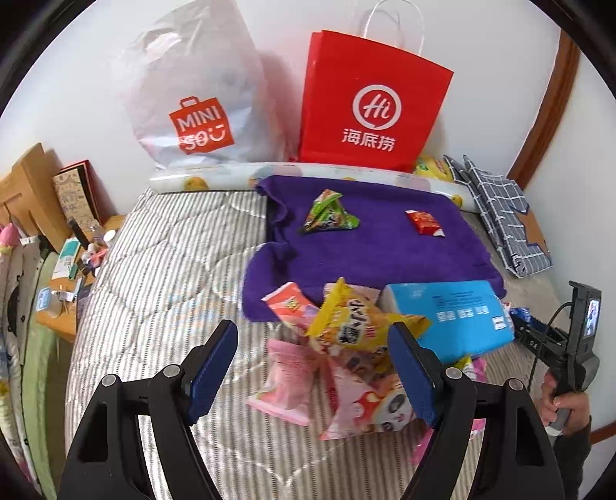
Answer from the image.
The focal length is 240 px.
### How far would I have to move to get from the yellow packet located at 357,327 to the white Miniso bag located at 192,96 in a straight line?
Approx. 13.7 inches.

### Say which is nearer to the lens: the yellow packet located at 357,327 or the red snack located at 423,223.
The yellow packet.

### How far is the point at 196,409 from me, looking through this camera?
Approx. 2.4 inches.

### Find out if the blue tissue pack located at 446,315 is farther than 10 inches from the camera
No.

### Say whether the white Miniso bag located at 192,96 is located less than 20 inches from the camera that shot this.
Yes.

### I'm checking: the green snack located at 327,214 further than 5 inches from the camera?
Yes.

### What depth would a depth sensor at the camera report for the purple towel located at 369,250?
Approx. 12.2 inches.

### Distance from camera to the red paper bag located at 369,100 minus distance to the orange-red packet located at 289,303: what is it?
Approx. 4.8 inches.

